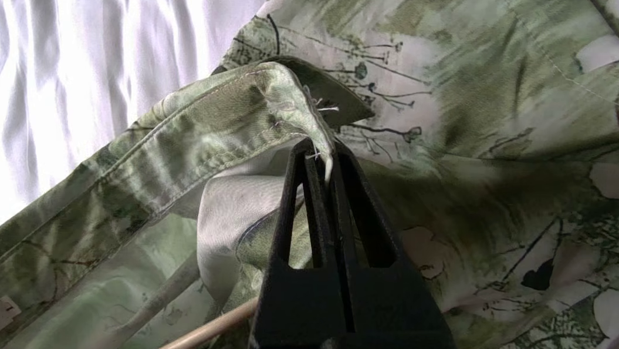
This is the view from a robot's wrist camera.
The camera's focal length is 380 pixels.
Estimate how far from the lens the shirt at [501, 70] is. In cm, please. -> 18 cm
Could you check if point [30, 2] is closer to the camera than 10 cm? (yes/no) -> no
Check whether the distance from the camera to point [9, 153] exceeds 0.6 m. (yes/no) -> no
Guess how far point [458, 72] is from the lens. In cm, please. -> 19 cm
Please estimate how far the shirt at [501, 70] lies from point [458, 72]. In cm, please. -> 2 cm
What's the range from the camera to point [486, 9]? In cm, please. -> 17 cm
